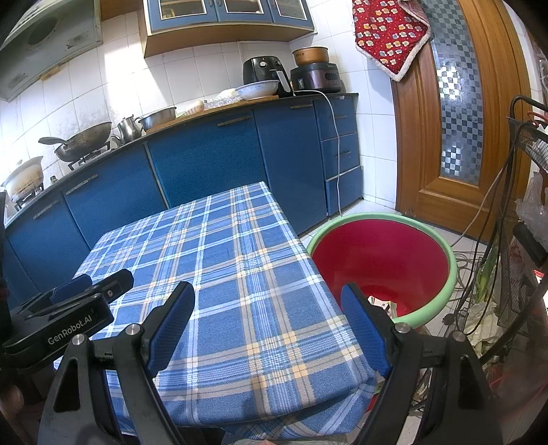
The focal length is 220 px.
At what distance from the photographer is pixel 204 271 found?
31.1 cm

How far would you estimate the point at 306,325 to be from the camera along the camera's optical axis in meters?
0.200

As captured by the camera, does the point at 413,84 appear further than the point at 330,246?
Yes

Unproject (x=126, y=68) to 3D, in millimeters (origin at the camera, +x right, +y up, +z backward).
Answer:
(-846, 899, -782)

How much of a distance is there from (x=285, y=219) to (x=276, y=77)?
0.962 meters

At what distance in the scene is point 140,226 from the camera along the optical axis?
532mm

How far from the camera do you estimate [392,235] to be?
0.375 metres

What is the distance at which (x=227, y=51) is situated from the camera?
3.561ft

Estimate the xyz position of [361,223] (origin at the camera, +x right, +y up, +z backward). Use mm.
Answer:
(167, -2, -390)

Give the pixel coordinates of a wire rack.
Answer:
(511,280)

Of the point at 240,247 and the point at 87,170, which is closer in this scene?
the point at 240,247

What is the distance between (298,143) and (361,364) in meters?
1.035

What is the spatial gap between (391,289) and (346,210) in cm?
104.6

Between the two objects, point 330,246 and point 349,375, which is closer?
point 349,375

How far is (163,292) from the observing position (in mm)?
281

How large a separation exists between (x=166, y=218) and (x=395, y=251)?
0.558 m

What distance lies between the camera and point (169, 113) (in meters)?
0.856

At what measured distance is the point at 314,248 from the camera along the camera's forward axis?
0.357 m
